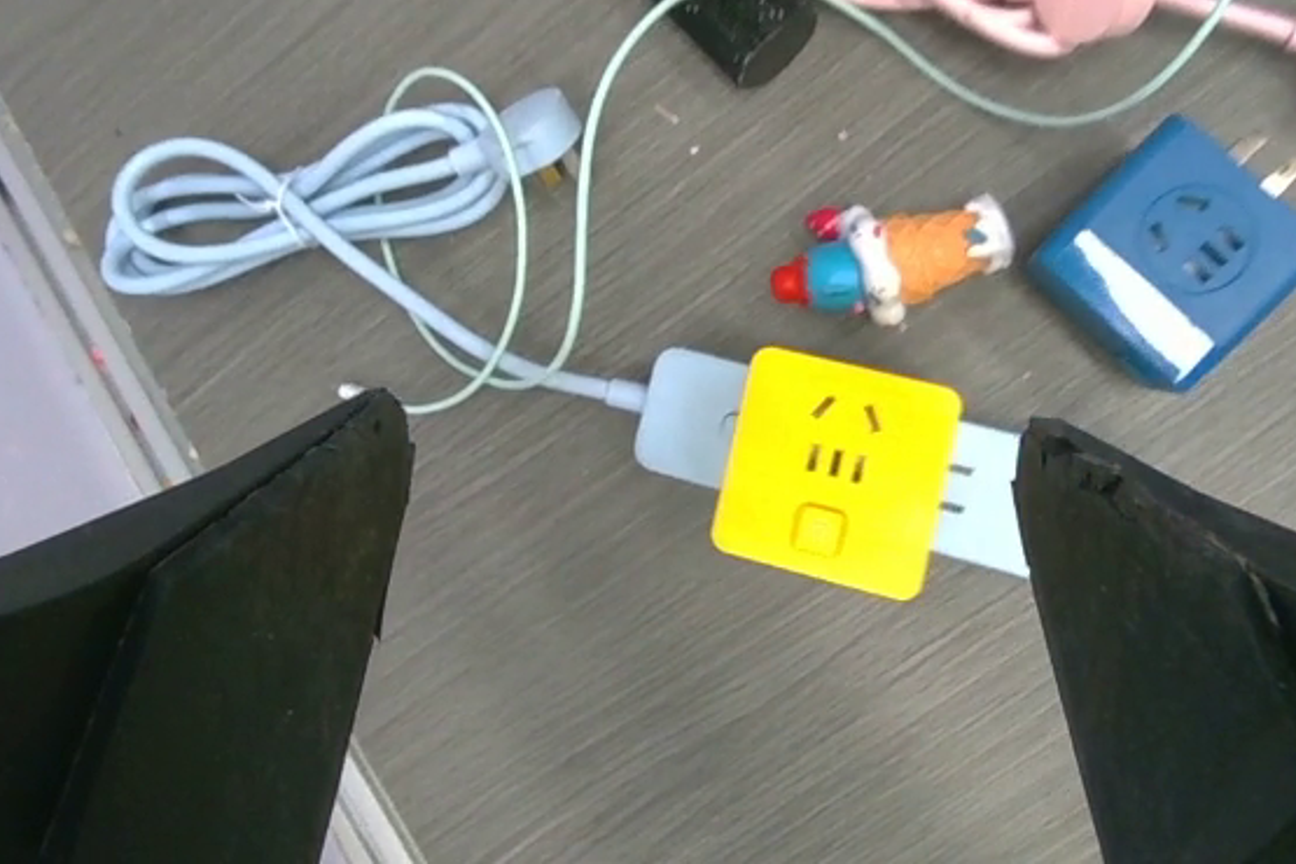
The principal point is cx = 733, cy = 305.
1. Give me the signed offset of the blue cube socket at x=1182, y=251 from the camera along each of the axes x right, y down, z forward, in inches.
(5.0, -0.6, 11.3)
